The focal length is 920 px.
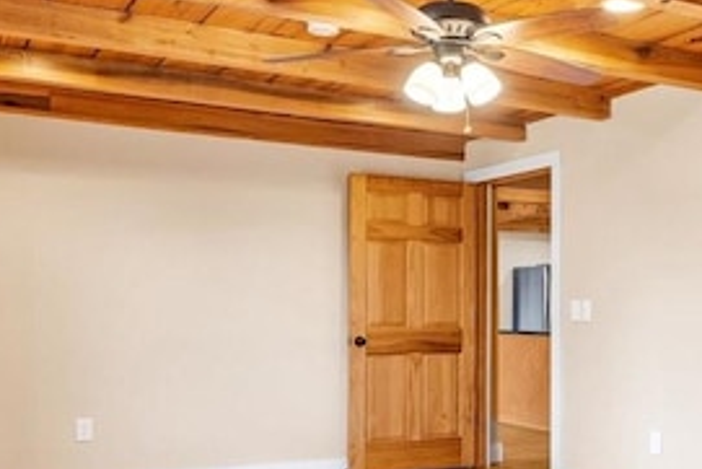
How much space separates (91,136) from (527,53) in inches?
110

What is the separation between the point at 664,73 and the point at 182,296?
10.1 ft

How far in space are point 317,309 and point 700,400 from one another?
2.60 m

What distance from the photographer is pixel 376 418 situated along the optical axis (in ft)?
19.7

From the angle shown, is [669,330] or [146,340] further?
[146,340]

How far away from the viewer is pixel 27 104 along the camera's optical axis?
551 centimetres

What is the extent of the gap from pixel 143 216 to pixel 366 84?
1762mm

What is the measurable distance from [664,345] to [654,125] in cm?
117

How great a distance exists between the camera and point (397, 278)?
615 centimetres

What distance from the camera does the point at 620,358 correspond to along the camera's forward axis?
16.3ft

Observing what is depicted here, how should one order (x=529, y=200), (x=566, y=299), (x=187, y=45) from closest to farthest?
(x=187, y=45) → (x=566, y=299) → (x=529, y=200)

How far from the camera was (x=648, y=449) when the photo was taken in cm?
467

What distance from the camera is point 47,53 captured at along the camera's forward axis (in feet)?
15.6

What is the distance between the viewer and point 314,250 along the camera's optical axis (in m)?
6.08

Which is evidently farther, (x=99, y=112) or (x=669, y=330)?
(x=99, y=112)

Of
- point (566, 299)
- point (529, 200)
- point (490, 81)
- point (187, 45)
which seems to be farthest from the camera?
point (529, 200)

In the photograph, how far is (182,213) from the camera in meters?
5.80

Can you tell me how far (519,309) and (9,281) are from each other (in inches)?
223

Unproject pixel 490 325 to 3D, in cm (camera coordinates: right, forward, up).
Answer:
(98, 635, -63)

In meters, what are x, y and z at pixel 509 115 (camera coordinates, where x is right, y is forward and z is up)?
(0.99, 5.75, 0.73)

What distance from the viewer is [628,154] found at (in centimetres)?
501

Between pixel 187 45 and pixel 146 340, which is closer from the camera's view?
pixel 187 45

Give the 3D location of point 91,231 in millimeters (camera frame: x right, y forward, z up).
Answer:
(-1438, 5595, -9)
